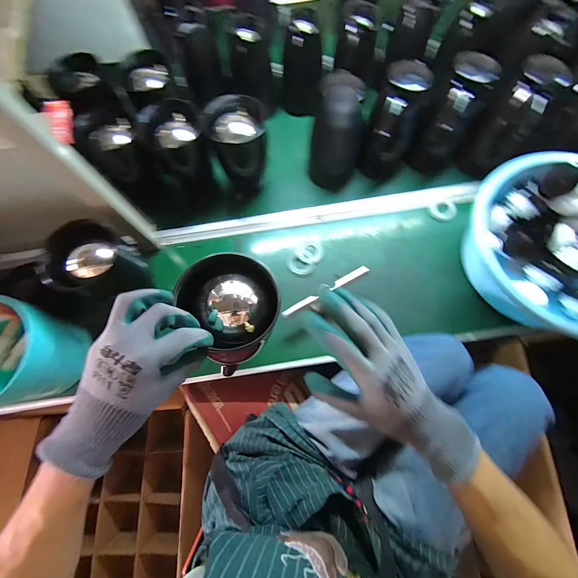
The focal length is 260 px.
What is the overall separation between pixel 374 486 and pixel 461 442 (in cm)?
28.2

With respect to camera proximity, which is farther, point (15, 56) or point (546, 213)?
point (546, 213)

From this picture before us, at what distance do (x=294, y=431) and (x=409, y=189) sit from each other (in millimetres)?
656

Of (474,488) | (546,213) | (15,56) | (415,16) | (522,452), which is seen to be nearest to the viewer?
(474,488)

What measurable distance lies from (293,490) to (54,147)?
60.1 centimetres

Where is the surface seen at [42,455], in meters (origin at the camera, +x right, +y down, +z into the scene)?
(-0.212, 0.143, 0.226)

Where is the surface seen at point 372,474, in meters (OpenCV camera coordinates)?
(0.153, 0.339, 0.483)

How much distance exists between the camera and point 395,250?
0.629 metres

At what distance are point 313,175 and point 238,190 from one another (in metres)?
0.200

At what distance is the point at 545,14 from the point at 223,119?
763mm

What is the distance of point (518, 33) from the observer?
2.014 feet

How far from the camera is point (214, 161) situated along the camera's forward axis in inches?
24.17

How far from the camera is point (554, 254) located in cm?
56.7

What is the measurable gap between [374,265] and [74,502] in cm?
60.5

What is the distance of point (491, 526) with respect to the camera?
0.242 m

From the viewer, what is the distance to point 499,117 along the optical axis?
0.600 m

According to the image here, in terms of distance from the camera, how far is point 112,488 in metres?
0.725

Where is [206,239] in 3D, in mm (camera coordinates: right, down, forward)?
(-207, -125, 663)

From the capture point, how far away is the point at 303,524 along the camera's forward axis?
35.5cm

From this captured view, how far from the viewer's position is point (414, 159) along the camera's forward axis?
68.0 cm

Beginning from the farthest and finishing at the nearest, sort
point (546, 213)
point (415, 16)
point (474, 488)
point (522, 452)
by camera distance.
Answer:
1. point (415, 16)
2. point (546, 213)
3. point (522, 452)
4. point (474, 488)

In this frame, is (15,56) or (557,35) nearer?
(15,56)

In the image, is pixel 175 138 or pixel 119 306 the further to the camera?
pixel 175 138
